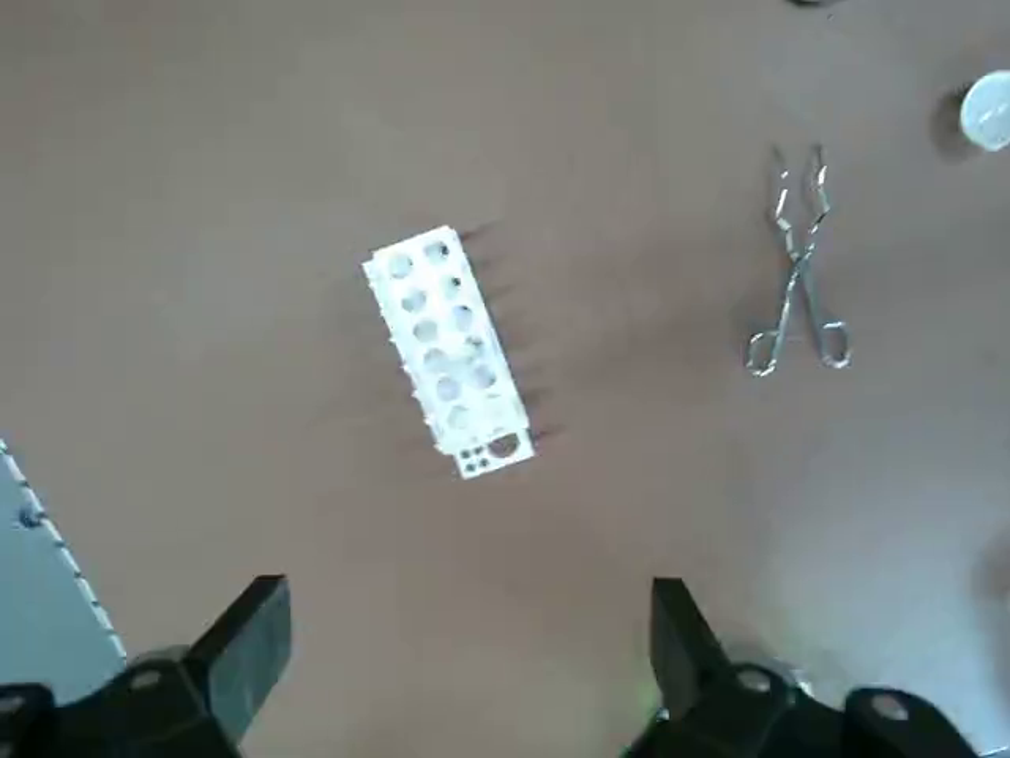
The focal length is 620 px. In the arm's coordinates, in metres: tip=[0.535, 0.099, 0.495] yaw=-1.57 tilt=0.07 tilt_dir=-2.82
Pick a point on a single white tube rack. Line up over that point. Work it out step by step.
Single white tube rack: at (448, 349)
Spot straight below the gripper: (495, 356)
Offset right in the image: about -0.042 m
Offset up in the image: about 0.007 m
Image right, in the arm's axes = (cos(yaw), sin(yaw)) = (cos(-1.57), sin(-1.57)) = (0.001, -1.000)
Image up, in the arm's axes = (-sin(yaw), cos(yaw)) = (1.000, 0.001)
Move = offset right * image right + offset up * image up = -0.042 * (0.001, -1.000) + 0.007 * (1.000, 0.001) = (0.007, 0.042) m
Target = tip + move = (0.535, 0.099) + (0.007, 0.042) = (0.542, 0.141) m
Length of the move = sqrt(0.007^2 + 0.042^2) = 0.043 m
Lined up to begin with (within 0.02 m)? 0.043 >= 0.02, so no
